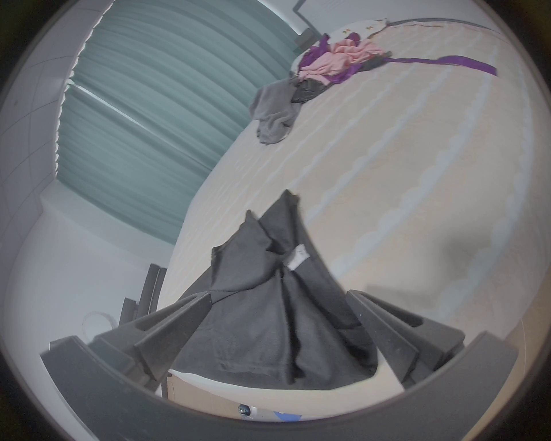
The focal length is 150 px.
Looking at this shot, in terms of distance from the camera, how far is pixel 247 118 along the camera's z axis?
1.315 m

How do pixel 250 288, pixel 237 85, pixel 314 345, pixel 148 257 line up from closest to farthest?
1. pixel 314 345
2. pixel 250 288
3. pixel 237 85
4. pixel 148 257

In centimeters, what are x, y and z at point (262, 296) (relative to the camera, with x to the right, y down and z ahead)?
(-1.5, 8.8, 16.4)

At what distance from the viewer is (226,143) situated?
144.9 centimetres

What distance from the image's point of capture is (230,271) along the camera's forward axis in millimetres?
234

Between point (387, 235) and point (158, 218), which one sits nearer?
point (387, 235)

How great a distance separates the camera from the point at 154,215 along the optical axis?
1.831 m

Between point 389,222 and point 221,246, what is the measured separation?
11.37 inches

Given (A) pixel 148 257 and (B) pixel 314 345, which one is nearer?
(B) pixel 314 345

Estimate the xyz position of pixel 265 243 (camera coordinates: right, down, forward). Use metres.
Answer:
(-0.014, 0.030, 0.201)

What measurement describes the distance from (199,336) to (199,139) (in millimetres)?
1700

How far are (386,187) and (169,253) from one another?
281.5cm

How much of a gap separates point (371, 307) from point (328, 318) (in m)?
0.056

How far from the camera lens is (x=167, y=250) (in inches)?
84.24

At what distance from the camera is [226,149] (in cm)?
149.3

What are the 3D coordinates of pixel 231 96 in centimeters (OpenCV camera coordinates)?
(-42.0, -119.7, 113.6)

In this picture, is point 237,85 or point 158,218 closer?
point 237,85

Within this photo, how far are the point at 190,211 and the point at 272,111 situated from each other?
3.616ft

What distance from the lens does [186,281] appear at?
17.06 inches

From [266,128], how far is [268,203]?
0.713 ft

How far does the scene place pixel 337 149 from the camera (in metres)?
0.199

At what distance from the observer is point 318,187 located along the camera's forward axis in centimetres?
19.5

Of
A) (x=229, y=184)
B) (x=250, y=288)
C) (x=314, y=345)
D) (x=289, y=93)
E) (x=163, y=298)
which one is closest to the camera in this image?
(x=314, y=345)
